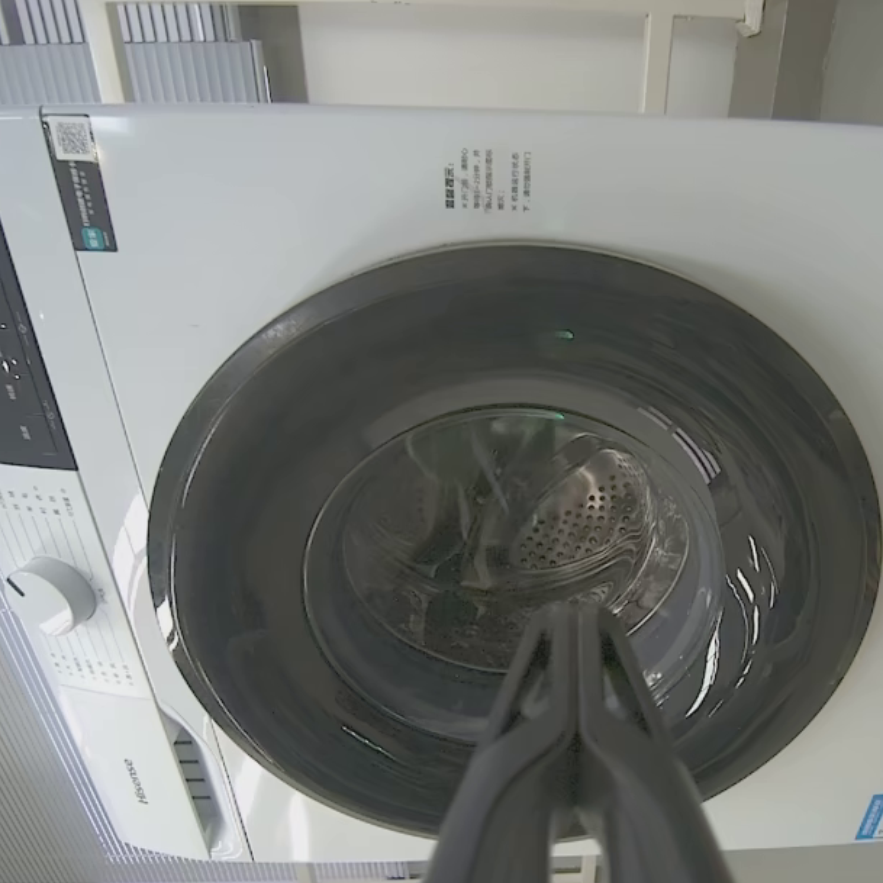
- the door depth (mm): 410
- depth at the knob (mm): 470
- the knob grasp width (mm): 53
